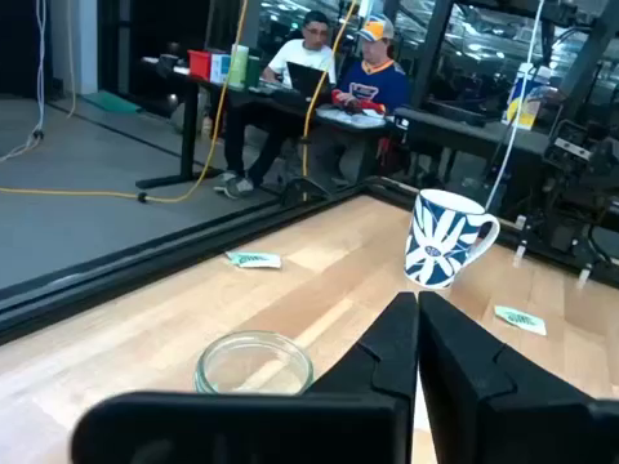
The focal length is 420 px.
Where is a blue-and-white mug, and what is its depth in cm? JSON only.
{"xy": [449, 218], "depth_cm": 46.5}
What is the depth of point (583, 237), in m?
0.702
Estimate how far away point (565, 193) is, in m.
0.674
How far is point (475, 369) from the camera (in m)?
0.065
